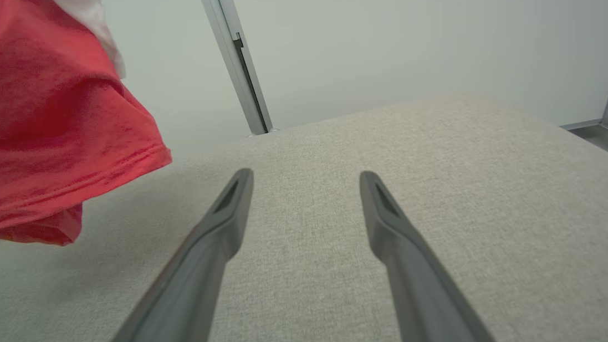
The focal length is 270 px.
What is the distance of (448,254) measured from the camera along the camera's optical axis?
19.8 centimetres

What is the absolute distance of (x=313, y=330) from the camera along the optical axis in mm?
178

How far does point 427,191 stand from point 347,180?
7.9cm

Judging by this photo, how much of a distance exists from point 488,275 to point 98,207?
17.42 inches

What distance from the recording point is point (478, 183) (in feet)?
0.811

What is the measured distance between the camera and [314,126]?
0.445 metres

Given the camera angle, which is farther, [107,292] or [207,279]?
[107,292]

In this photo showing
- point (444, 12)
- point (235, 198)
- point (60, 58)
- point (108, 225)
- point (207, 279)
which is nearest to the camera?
point (207, 279)

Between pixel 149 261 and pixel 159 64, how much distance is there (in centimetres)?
57.5

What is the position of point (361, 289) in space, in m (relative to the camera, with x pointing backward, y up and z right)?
(-0.192, -0.083, 0.041)

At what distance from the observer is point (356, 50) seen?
652 mm

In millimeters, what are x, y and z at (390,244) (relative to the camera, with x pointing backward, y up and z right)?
(-80, -21, 25)

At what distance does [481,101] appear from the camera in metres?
0.392

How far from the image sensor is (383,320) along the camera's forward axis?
0.173 m

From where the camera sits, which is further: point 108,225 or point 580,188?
point 108,225

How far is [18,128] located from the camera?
0.571 feet

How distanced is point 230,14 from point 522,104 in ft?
2.622

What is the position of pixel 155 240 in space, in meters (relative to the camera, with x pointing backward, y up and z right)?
(-0.277, -0.070, -0.150)

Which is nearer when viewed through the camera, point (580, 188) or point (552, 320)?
point (552, 320)

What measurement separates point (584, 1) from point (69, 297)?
106.4 cm

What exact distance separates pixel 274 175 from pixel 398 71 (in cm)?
51.6

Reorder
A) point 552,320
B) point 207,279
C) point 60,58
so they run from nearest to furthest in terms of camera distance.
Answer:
point 207,279 → point 552,320 → point 60,58

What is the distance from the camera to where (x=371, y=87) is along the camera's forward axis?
701 mm
